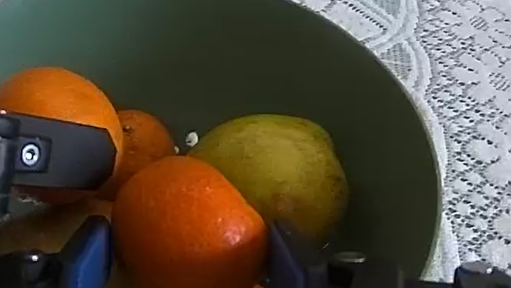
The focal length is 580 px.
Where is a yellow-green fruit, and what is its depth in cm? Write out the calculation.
Position in the image: (283, 166)
Edges: (231, 120), (343, 214)
Size in the image = sqrt((343 - 231)**2 + (214 - 120)**2) = 146 px
True size ~ 5.4 cm
Depth = focal length * true size / size in the image = 580 * 5.4 / 146 = 21.5 cm
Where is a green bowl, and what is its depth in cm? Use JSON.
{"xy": [192, 50], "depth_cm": 25.7}
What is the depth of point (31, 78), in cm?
17.4
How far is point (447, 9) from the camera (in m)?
0.389
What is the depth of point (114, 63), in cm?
26.3
